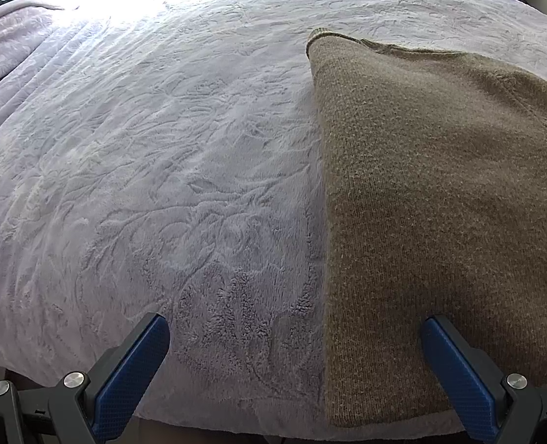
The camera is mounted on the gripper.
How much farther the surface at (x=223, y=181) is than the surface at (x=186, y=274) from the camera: 3 cm.
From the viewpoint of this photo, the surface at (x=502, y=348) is 9 cm away.
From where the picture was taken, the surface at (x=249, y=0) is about 51 cm away.
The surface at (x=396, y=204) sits 12 cm from the camera.
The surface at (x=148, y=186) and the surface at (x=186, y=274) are 8 cm apart.
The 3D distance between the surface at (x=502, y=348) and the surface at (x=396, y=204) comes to 8 cm.
